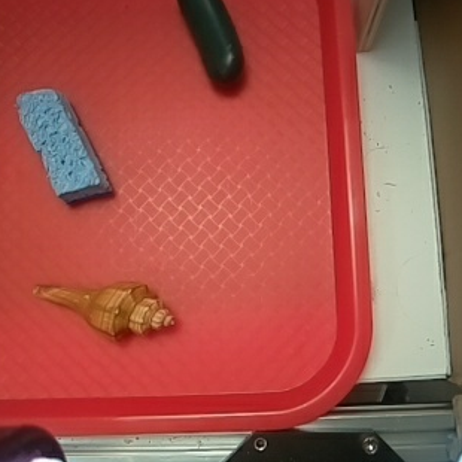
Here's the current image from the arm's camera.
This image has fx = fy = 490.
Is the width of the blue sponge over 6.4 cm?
no
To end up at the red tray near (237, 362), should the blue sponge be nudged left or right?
right
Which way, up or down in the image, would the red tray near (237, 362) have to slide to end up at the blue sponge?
up
